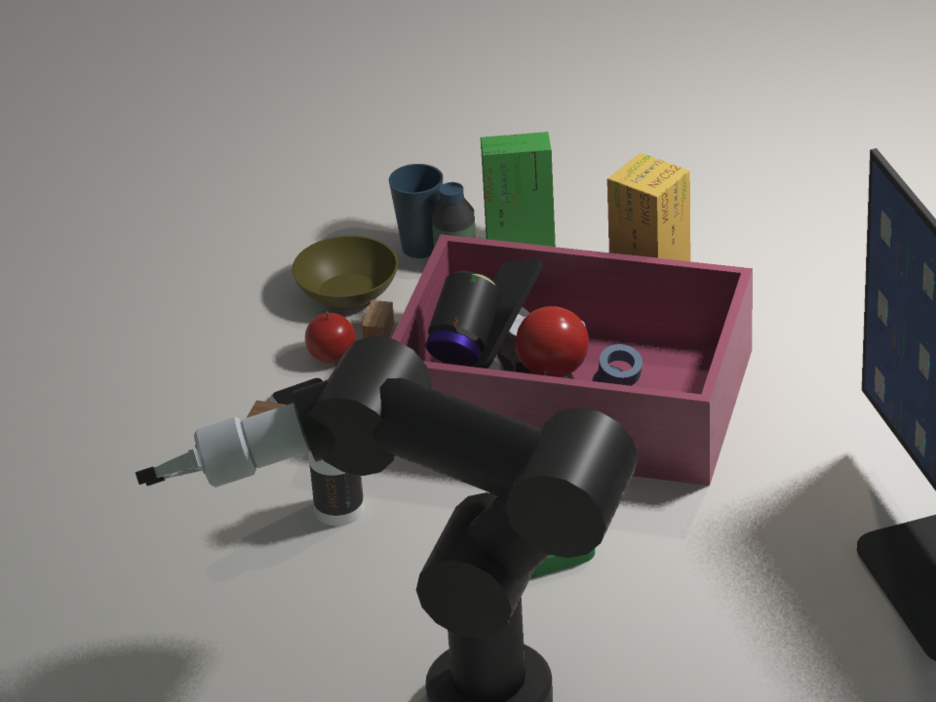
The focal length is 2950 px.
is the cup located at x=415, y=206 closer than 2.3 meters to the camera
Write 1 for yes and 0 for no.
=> 0
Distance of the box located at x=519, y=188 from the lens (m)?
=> 3.62
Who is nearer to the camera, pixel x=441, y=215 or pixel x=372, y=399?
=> pixel x=372, y=399
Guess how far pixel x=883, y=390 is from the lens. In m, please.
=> 3.25
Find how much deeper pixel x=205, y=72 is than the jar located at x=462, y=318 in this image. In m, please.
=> 0.74
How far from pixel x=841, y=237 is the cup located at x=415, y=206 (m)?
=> 0.54
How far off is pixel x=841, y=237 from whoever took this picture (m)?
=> 3.70
